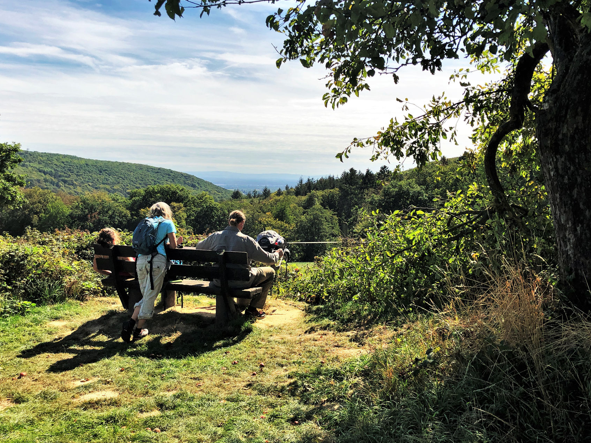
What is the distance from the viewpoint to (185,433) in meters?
3.06

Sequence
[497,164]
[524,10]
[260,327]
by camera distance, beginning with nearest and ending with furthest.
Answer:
[524,10] → [260,327] → [497,164]

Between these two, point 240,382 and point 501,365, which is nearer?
point 501,365

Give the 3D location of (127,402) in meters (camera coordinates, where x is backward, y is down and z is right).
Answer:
(-3.51, 1.53, -1.43)

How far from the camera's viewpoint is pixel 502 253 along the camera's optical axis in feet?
15.5

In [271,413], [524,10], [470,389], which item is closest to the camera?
[524,10]

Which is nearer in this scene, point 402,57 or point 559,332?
point 559,332

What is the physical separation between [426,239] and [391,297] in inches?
37.7

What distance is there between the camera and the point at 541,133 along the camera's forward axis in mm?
3679

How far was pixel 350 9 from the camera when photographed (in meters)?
2.81

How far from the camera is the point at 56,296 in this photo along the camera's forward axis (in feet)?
21.4

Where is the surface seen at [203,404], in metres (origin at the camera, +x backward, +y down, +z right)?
(-3.53, 1.55, -0.78)

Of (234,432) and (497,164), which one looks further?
(497,164)

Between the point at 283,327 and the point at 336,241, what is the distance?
10.6 ft

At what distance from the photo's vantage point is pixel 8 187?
32.3m

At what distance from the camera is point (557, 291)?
11.0ft

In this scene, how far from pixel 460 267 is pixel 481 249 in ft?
1.37

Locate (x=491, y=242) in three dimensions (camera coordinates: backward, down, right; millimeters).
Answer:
(-5201, 266, 2463)

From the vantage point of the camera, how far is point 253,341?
17.3 feet

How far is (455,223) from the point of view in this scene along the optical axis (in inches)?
222

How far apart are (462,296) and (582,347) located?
6.82 feet

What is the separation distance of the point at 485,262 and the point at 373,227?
246cm

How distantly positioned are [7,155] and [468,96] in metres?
37.8
